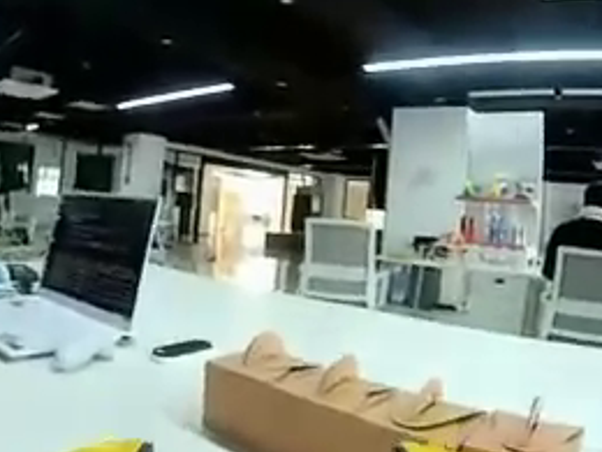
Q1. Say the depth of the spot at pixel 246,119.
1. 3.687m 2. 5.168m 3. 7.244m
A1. 2. 5.168m

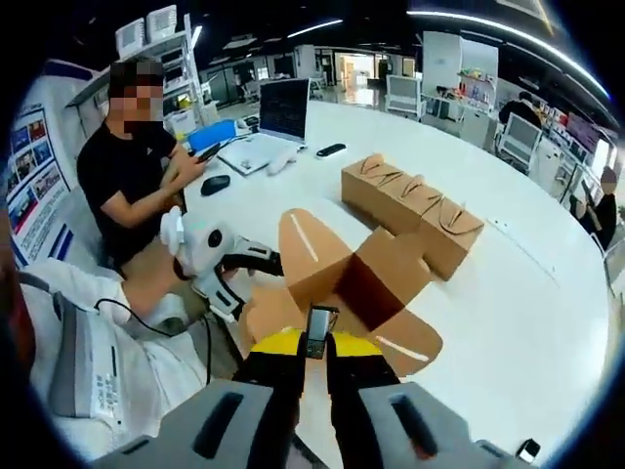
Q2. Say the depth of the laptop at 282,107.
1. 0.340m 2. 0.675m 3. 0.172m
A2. 2. 0.675m

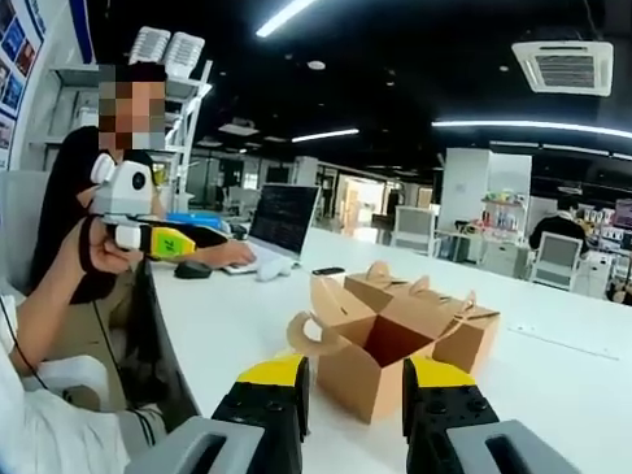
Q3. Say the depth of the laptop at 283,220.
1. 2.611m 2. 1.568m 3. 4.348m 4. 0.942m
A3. 4. 0.942m

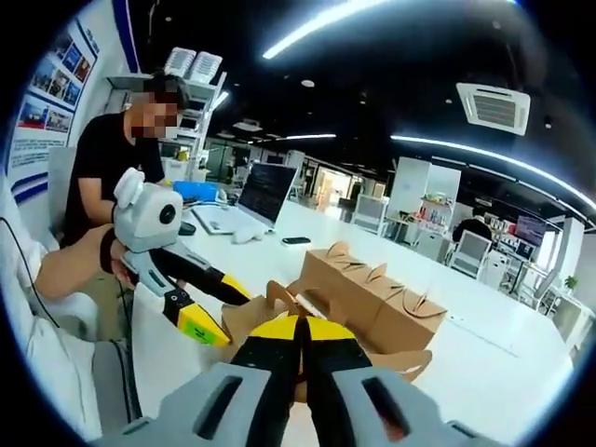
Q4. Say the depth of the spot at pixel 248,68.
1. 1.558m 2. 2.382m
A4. 2. 2.382m

